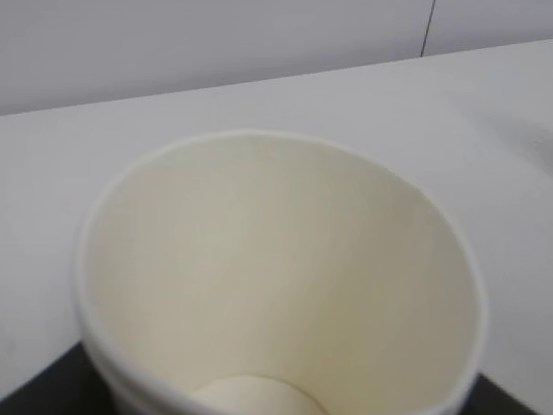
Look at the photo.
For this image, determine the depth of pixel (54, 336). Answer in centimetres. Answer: 17.1 centimetres
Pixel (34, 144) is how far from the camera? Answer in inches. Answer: 10.7 inches
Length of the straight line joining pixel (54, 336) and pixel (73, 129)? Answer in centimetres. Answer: 15.5 centimetres
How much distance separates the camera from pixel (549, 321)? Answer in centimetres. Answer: 19.9 centimetres
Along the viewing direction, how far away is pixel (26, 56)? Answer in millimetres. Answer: 298 millimetres
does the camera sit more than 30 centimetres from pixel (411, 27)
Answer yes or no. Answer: yes
